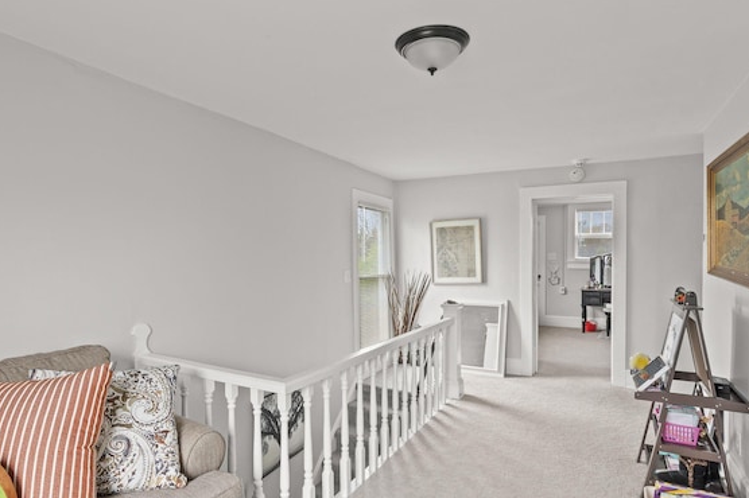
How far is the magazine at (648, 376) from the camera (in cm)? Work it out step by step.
Edge pixels: (634, 384), (668, 365)
True size ≈ 23.0 cm
Size in the image = √((668 − 634)² + (384 − 365)²) = 39 px
Focal length ≈ 480 px
Depth = focal length × true size / size in the image = 480 × 23.0 / 39 = 283.1 cm
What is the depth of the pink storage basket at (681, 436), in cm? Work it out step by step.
Edge pixels: (662, 432), (699, 437)
True size ≈ 19.8 cm
Size in the image = √((699 − 662)² + (437 − 432)²) = 37 px
Depth = focal length × true size / size in the image = 480 × 19.8 / 37 = 256.9 cm
